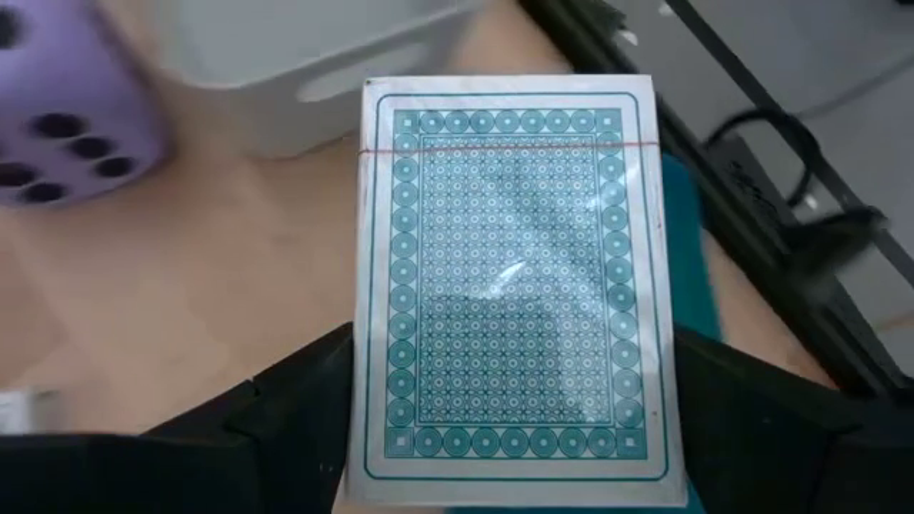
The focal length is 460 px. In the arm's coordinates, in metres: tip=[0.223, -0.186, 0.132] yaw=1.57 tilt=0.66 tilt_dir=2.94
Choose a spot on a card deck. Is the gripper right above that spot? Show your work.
Card deck: pixel (507, 279)
Going straight down, the gripper lands at: (503, 337)
Offset right in the image ≈ -0.003 m
Offset up in the image ≈ 0.010 m
Image right, in the arm's axes = (cos(yaw), sin(yaw)) = (cos(1.57), sin(1.57)) = (0.001, 1.000)
Image up, in the arm's axes = (-sin(yaw), cos(yaw)) = (-1.000, 0.001)
Move = offset right × image right + offset up × image up = -0.003 × (0.001, 1.000) + 0.010 × (-1.000, 0.001) = (-0.010, -0.003) m
Target = tip + move = (0.223, -0.186) + (-0.010, -0.003) = (0.213, -0.189) m
Distance to move = √((-0.010)² + (-0.003)²) = 0.010 m
Lined up (within 0.02 m)? 0.010 < 0.02, so yes
